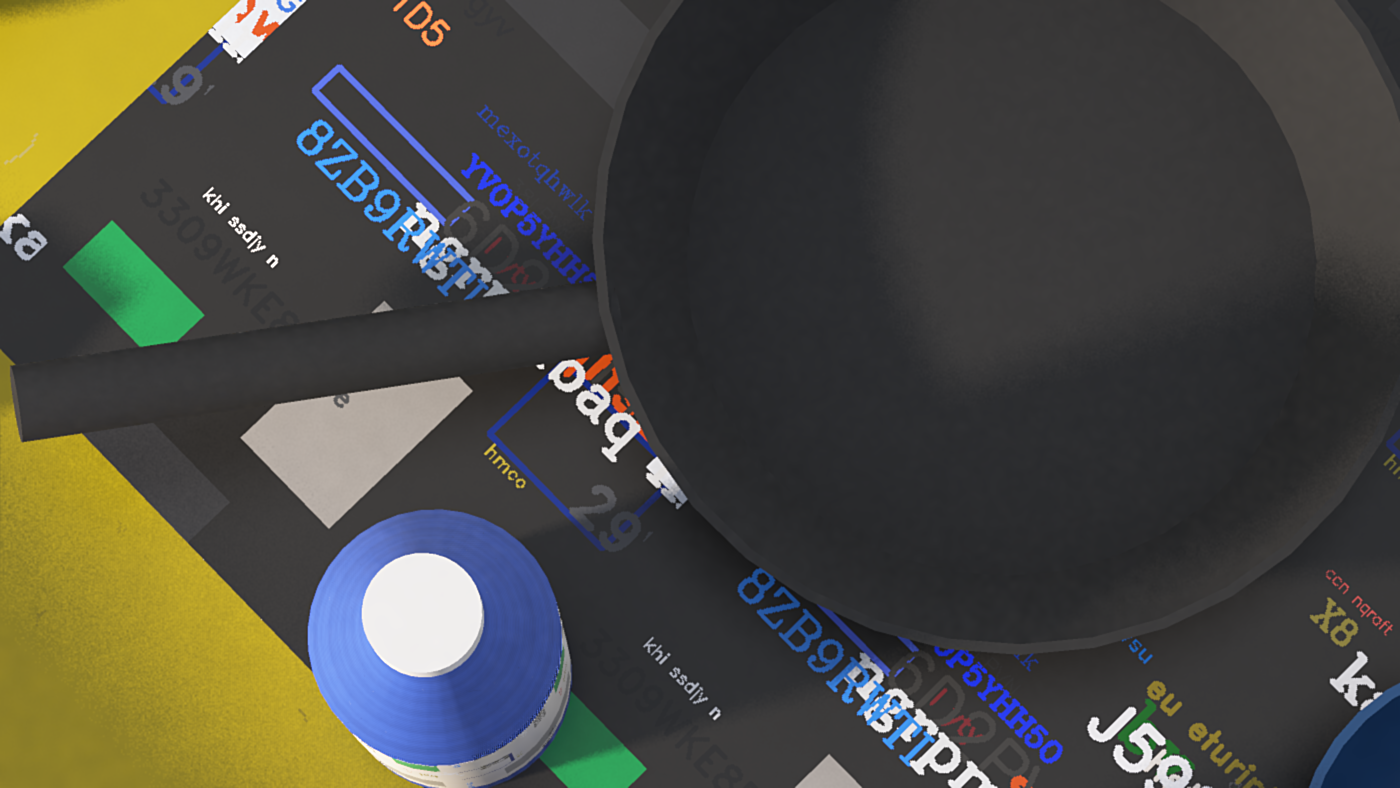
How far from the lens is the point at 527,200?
129.3cm

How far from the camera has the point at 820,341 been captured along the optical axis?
4.208 ft

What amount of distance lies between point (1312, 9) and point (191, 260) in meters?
0.337

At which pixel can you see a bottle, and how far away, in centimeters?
(442, 649), 108.9 centimeters

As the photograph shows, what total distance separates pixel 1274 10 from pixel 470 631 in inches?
13.34

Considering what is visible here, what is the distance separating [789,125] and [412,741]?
10.00 inches

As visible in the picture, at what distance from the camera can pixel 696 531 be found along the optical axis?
4.192 feet

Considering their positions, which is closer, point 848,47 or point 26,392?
point 26,392

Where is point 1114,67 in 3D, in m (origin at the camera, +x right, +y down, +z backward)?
(0.123, -0.097, -1.296)

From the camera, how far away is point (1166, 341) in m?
1.283

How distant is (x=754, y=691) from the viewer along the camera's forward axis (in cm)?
127.1

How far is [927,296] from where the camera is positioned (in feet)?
4.215

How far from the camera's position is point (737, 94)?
1294 mm

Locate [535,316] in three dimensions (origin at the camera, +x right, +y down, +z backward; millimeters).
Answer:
(-47, -22, -1239)

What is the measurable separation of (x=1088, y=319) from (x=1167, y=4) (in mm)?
98

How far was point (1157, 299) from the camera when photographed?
1285 millimetres

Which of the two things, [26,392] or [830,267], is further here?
[830,267]
